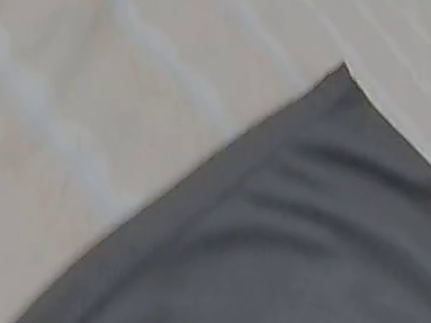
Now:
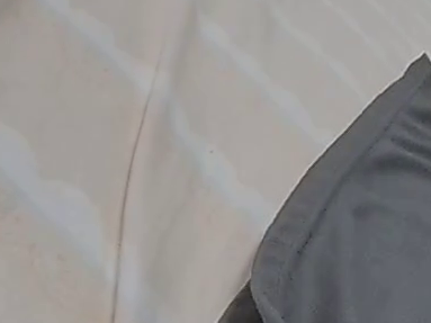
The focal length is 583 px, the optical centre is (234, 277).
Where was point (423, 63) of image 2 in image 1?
[340, 75]
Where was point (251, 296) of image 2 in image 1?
out of view
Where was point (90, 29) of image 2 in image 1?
out of view
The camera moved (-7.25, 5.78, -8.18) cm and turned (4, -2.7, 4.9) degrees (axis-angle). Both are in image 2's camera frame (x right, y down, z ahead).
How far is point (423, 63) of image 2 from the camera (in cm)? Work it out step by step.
Same point in image 1: (340, 75)
Lens distortion: too large to triangulate
Depth by eye ≈ 38.9 cm
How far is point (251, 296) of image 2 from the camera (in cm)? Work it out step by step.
Same point in image 1: out of view, so can't triangulate
Depth by eye ≈ 18.3 cm
